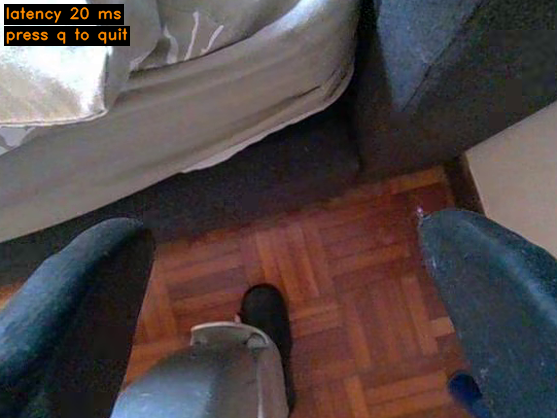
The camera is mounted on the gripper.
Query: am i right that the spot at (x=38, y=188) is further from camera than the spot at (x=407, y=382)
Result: no
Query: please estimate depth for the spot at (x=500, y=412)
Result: Roughly 0.074 m from the viewpoint.
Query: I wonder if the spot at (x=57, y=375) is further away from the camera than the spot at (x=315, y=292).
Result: no
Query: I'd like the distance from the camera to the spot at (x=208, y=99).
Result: Its depth is about 0.276 m.
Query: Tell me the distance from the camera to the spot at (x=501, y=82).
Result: 0.278 m from the camera.
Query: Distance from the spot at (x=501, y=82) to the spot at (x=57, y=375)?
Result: I'd say 0.305 m.
